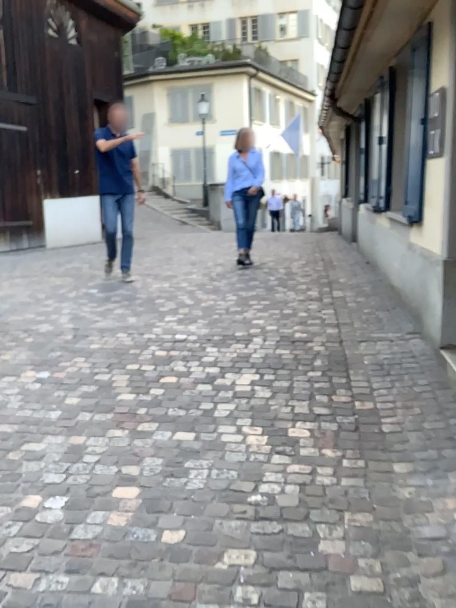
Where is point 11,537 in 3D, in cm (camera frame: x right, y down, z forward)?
(-75, 80, 259)

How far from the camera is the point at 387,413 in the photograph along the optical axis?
11.9ft

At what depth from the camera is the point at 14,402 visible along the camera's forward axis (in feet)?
13.0

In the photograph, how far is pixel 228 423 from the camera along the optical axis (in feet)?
11.8

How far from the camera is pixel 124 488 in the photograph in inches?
116

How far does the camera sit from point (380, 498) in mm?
2804

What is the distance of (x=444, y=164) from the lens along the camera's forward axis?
4225 mm

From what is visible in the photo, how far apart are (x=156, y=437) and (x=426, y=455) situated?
46.2 inches

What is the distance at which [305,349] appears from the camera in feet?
15.9

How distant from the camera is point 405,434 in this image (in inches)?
132

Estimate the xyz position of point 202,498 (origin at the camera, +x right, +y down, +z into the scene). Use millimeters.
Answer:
(-94, 729, 2849)

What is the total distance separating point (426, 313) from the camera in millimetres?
4687

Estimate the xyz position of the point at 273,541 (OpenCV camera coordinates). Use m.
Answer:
(0.15, 0.79, 2.54)
